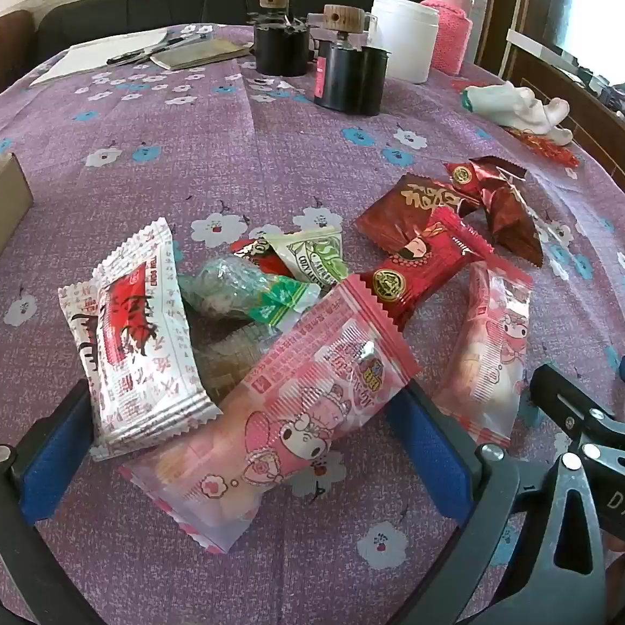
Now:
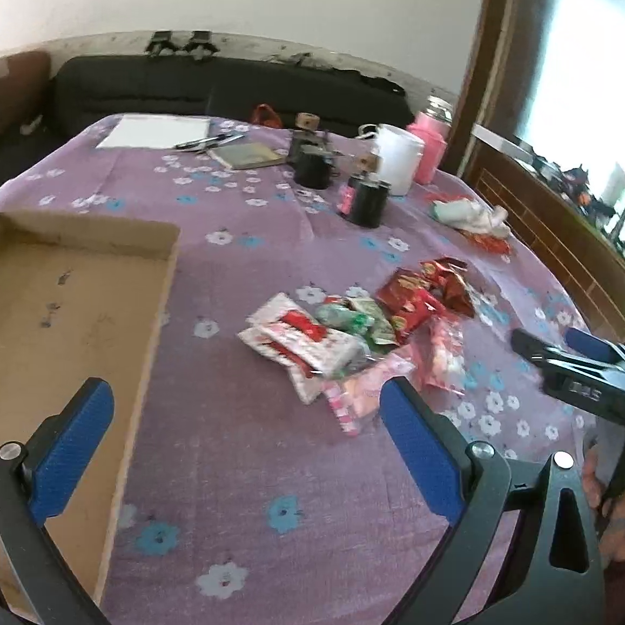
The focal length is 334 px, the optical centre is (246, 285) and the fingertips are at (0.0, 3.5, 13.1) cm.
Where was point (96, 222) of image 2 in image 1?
out of view
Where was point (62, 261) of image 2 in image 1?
out of view
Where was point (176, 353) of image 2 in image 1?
out of view
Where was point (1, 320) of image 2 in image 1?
out of view
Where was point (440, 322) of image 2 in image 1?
[490, 278]
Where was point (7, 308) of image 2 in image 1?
out of view
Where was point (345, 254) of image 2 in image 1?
[310, 154]
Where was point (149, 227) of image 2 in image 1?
out of view
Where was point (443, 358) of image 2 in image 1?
[481, 366]
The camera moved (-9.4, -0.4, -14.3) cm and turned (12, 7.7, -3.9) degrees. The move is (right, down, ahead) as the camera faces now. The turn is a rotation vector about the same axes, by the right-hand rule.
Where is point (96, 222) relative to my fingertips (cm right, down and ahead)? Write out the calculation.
Same point in image 1: out of view, so can't triangulate
Depth ≈ 28.1 cm
Right of the camera ≈ -13.8 cm
Down from the camera ≈ -5.7 cm
From the fingertips = (right, down, depth) - fingertips = (-13.8, -5.7, 28.1) - (0.0, 3.5, 13.1) = (-13.8, -9.2, 15.0) cm
Between the fingers? no
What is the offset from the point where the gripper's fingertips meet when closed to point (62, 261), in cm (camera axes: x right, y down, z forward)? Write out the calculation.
Same point in image 1: out of view, so can't triangulate
Depth ≈ 27.6 cm
Right of the camera ≈ -17.1 cm
Down from the camera ≈ -2.2 cm
From the fingertips = (right, down, depth) - fingertips = (-17.1, -2.2, 27.6) - (0.0, 3.5, 13.1) = (-17.1, -5.7, 14.5) cm
Between the fingers? no
